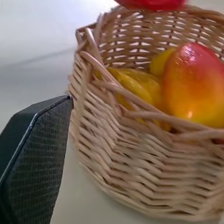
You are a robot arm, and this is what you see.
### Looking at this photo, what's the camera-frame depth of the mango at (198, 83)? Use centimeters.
Close to 22.2 centimeters.

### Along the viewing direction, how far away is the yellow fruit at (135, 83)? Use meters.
0.246 meters from the camera.

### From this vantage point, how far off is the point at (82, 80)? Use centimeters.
Depth: 21.2 centimeters.

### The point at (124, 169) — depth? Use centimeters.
21.0 centimeters, roughly.

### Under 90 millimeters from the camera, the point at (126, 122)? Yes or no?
No

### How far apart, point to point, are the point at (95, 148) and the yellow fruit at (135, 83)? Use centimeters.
Around 6.5 centimeters.

